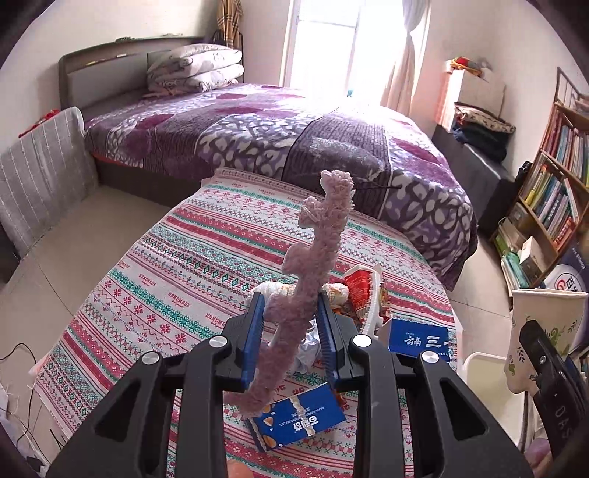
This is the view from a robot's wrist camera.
- the torn blue packet near x=298, y=419 z-depth: 0.191 metres
- larger camera distance point x=414, y=351 or the patterned tablecloth near x=176, y=265: The patterned tablecloth near x=176, y=265
- point x=197, y=167 camera depth: 0.611 metres
- more remote of the long fuzzy pink strip near x=313, y=265 and the blue box near x=420, y=339: The blue box
- the red wrapper near x=359, y=290 range from camera: 0.306 metres
- point x=292, y=310 depth (from camera): 0.115 metres
- point x=127, y=144 depth from viewpoint: 0.656 metres
